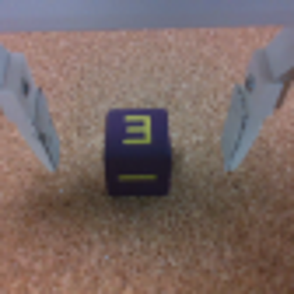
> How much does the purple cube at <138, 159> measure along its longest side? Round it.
around 5 cm
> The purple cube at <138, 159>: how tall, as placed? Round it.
around 4 cm
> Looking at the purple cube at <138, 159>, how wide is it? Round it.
around 3 cm
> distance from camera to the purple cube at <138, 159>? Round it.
around 18 cm
